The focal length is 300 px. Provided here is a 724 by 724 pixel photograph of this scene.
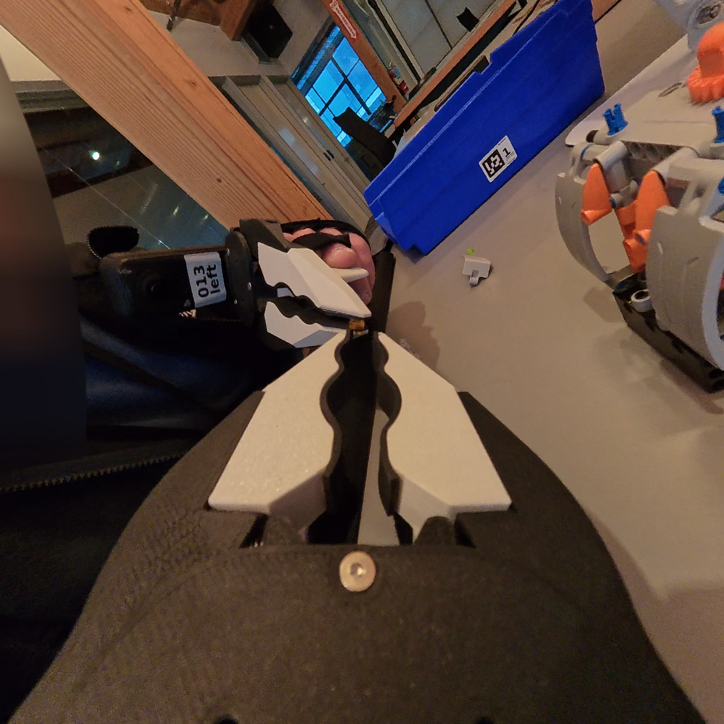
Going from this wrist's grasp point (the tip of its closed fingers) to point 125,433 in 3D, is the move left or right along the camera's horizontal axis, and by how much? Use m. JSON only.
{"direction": "left", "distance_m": 0.199}

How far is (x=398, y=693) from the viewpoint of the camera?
0.038 meters

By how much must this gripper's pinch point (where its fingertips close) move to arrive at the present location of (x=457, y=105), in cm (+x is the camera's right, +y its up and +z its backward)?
(15.7, 40.9, -34.9)

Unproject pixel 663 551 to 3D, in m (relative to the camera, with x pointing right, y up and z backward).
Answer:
(0.107, -0.068, -0.108)

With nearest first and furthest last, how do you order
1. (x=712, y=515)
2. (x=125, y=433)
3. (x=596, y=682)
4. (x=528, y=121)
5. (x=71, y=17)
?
(x=596, y=682) → (x=712, y=515) → (x=125, y=433) → (x=528, y=121) → (x=71, y=17)

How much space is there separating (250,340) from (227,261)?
5.60 inches

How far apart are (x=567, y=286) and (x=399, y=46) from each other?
626.9 centimetres

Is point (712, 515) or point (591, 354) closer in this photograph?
point (712, 515)

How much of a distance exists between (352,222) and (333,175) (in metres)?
0.867

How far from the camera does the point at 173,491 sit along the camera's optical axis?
6.5 cm

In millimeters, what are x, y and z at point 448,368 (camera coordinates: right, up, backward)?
(71, -6, -249)

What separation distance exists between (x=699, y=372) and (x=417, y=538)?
5.60 inches

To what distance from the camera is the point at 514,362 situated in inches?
8.10

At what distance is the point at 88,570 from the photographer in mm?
209

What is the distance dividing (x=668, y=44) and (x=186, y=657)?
0.578 metres

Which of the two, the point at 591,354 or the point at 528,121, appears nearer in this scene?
the point at 591,354

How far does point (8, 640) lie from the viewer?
18.5 centimetres

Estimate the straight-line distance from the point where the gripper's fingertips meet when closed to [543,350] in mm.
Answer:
124

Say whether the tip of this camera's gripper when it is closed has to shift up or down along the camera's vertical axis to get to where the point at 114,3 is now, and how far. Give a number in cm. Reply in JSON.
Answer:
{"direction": "up", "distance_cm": 67.0}

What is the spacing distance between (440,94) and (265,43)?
4.737m

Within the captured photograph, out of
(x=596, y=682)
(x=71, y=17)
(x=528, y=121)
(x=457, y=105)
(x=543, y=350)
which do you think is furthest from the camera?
(x=71, y=17)

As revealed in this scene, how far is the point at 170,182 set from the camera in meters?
3.400

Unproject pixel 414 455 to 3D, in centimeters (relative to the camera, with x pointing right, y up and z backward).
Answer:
(1.3, -2.3, -7.4)

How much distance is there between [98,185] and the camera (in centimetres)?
283.3

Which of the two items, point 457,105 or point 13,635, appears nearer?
point 13,635

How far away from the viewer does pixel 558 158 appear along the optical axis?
1.092ft

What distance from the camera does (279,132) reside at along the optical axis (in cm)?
418.0
